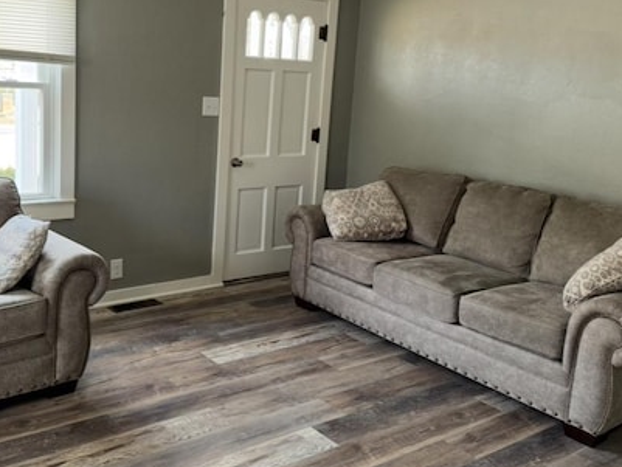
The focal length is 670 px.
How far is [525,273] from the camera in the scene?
3861 millimetres

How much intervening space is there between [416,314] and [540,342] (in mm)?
720

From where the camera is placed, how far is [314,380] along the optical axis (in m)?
3.43

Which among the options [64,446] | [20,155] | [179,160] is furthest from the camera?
[179,160]

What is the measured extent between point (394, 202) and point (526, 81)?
3.56 feet

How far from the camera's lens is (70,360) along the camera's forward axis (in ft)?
9.65

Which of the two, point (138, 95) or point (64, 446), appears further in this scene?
point (138, 95)

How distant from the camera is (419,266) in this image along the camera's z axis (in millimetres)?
3805

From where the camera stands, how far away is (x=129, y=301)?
13.9ft

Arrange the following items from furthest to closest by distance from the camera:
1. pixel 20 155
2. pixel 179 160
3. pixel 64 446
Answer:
pixel 179 160
pixel 20 155
pixel 64 446

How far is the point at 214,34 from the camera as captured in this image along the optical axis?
169 inches

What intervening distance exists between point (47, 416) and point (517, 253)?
102 inches

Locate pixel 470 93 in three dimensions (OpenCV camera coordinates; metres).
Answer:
(1.05, -0.93, 4.50)

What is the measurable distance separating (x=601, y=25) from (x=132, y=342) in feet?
10.3

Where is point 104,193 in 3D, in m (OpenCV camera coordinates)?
(-1.26, -0.25, 3.98)

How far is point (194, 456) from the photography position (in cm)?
266

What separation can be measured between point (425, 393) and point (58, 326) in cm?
179

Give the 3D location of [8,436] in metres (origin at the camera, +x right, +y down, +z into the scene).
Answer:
(-1.22, 0.82, 2.65)

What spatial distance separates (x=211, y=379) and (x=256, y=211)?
1.78m

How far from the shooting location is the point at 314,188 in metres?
5.15

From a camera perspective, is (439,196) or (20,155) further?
(439,196)

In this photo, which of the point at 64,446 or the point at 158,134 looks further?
the point at 158,134

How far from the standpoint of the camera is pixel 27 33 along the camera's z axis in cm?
344
